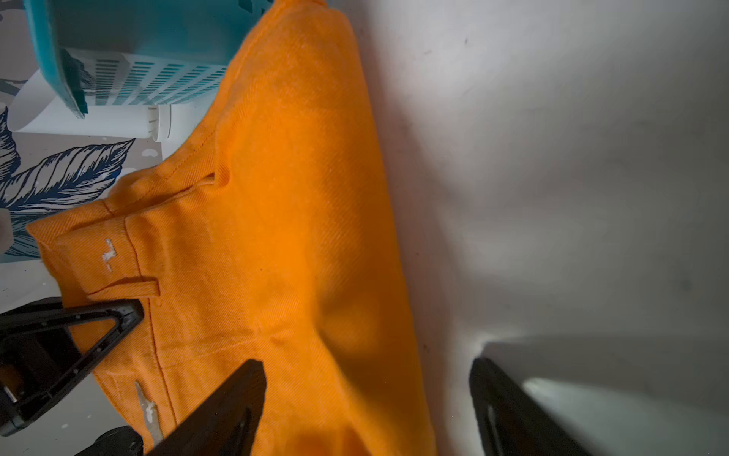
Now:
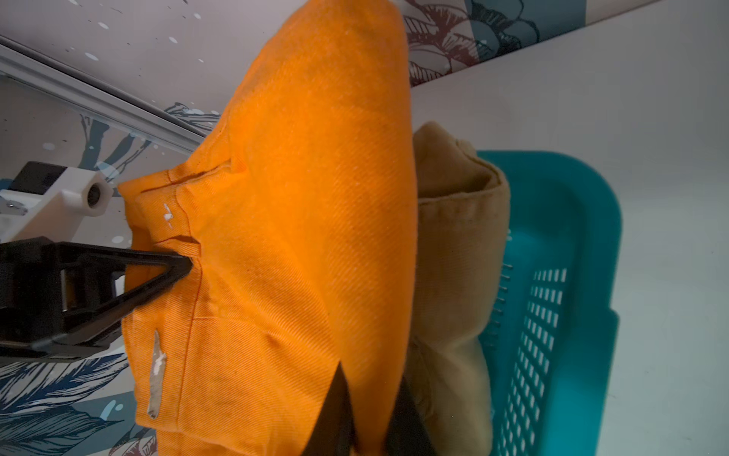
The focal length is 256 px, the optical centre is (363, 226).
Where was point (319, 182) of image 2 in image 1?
moved
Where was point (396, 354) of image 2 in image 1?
moved
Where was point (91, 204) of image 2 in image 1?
moved
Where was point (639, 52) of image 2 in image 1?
out of view
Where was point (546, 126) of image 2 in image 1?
out of view
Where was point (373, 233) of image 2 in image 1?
moved
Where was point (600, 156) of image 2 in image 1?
out of view
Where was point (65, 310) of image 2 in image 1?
moved
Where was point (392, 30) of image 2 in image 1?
moved
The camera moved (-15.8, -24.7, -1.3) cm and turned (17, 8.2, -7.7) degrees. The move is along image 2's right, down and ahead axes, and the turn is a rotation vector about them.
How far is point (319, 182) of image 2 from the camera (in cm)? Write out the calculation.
Same point in image 1: it moved, so can't triangulate
Estimated depth ≈ 7.8 cm
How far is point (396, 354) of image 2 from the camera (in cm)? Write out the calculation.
Same point in image 1: it moved, so can't triangulate
Estimated depth ≈ 6.8 cm
